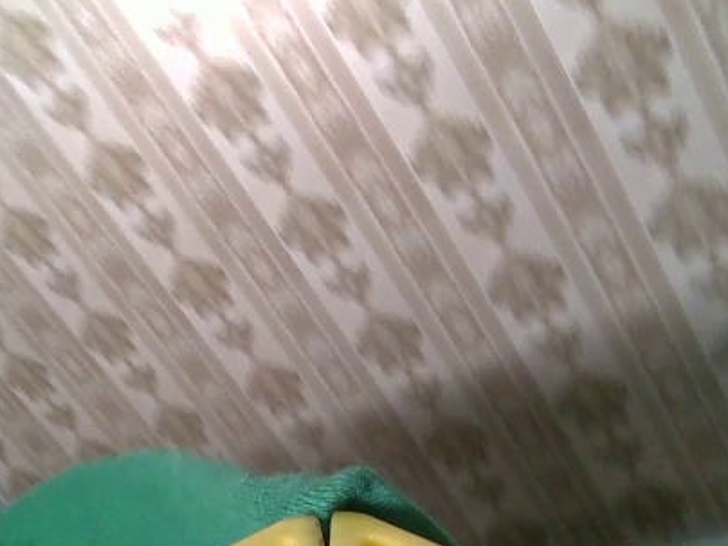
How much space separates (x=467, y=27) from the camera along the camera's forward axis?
1.761 feet

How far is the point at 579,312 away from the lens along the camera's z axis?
2.051 feet

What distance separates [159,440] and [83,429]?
0.102 metres

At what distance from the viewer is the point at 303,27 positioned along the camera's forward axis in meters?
0.559

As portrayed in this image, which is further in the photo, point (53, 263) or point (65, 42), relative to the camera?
point (53, 263)

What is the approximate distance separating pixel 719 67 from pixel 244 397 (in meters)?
0.528

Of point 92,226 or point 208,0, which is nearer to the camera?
point 208,0

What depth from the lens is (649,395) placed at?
25.53 inches

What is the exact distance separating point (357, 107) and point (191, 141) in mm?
156

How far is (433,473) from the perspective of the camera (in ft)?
2.434

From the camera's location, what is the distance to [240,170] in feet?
2.059

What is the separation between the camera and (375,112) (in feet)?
1.904

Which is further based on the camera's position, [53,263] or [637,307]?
[53,263]

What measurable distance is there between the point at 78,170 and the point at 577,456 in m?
0.557

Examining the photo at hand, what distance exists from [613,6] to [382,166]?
0.209 m

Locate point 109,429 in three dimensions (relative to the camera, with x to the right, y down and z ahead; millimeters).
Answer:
(-305, 188, 819)

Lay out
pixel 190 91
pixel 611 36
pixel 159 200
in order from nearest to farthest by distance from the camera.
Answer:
pixel 611 36, pixel 190 91, pixel 159 200

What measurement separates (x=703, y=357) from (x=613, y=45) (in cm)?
28.0

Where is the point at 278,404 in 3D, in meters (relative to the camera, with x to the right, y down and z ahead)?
(-0.092, 0.140, 0.745)

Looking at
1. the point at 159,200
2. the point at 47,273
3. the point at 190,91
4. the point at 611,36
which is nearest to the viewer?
the point at 611,36

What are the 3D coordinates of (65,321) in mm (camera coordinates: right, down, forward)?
(-329, 54, 754)

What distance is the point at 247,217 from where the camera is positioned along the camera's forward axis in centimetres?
64.9

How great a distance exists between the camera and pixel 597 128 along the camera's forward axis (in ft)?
1.812
